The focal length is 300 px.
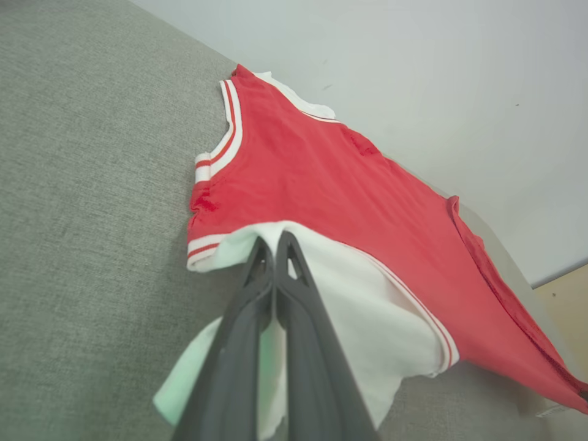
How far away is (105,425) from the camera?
10.8 cm

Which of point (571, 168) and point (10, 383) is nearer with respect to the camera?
point (10, 383)

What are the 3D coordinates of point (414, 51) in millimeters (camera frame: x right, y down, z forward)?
(224, -315, 574)

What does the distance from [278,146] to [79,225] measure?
0.600 feet

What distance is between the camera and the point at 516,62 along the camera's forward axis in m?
0.61

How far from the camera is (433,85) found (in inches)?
24.55

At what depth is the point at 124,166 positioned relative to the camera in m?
0.17

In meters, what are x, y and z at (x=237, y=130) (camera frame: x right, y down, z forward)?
(-0.049, -0.078, 0.260)

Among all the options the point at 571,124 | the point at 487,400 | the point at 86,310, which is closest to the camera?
the point at 86,310

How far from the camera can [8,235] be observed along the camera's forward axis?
0.12 m

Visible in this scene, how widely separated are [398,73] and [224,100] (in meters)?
0.45

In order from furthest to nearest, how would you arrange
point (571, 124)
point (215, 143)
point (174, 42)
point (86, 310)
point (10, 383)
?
point (571, 124), point (174, 42), point (215, 143), point (86, 310), point (10, 383)

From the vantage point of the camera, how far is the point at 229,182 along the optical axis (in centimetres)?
21.8

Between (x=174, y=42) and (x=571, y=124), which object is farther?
(x=571, y=124)

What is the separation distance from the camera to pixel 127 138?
184mm

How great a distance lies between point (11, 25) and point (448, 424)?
42.8 centimetres

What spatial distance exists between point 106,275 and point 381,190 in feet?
1.01

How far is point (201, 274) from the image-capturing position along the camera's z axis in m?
0.16

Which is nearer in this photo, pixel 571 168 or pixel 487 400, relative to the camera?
pixel 487 400

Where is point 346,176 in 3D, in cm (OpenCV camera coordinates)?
(5.7, -4.7, 32.7)

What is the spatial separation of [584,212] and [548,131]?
42.6cm

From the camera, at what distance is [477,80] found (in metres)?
0.63

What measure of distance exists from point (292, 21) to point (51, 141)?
48.4 cm
